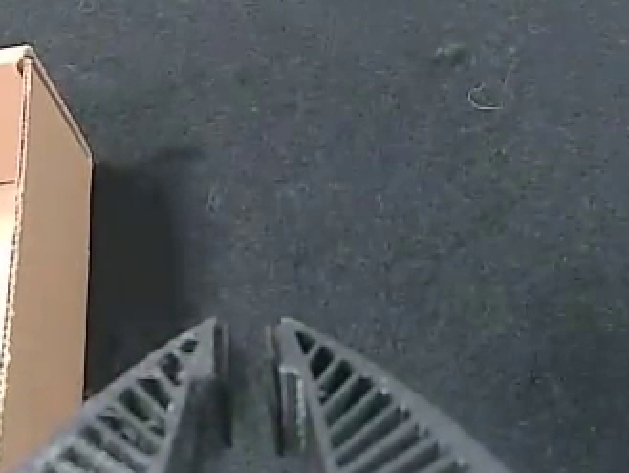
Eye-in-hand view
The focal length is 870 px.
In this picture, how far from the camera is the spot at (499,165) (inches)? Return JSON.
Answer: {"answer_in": 9.7}
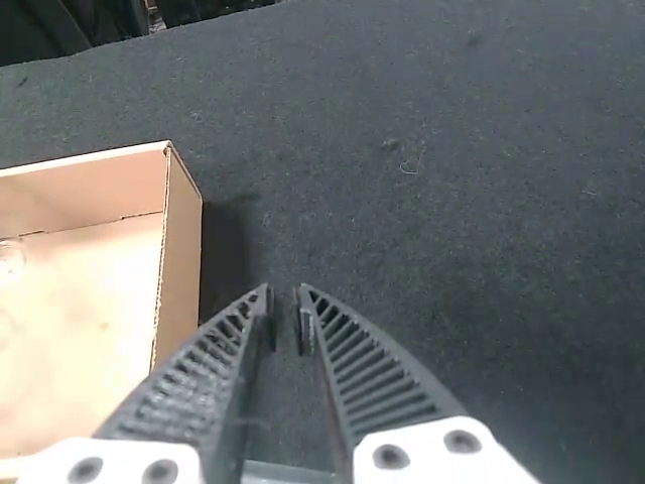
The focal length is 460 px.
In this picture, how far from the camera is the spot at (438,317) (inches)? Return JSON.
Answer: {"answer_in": 8.4}
